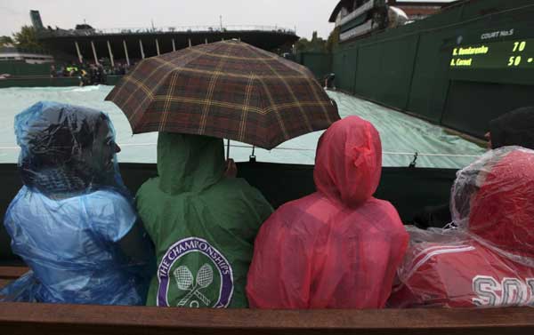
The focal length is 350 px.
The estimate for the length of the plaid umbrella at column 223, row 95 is 0.95 m.
